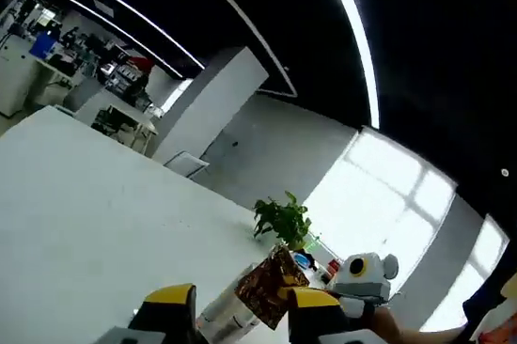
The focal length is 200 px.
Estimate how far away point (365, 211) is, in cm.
220.1
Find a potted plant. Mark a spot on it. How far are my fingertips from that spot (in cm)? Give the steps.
Where the fingertips would meet: pixel (238, 275), depth ≈ 12.4 cm
Potted plant: pixel (285, 219), depth ≈ 107.3 cm
Ahead = object depth − fingertip depth = 107.3 − 12.4 = 94.9 cm
Right of the fingertips ≈ 24.1 cm
Down from the fingertips ≈ 6.0 cm
Straight-line distance = √(ahead² + right² + down²) = √(94.9² + 24.1² + 6.0²) = 98.1 cm
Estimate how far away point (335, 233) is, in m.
2.359
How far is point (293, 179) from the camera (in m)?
2.866
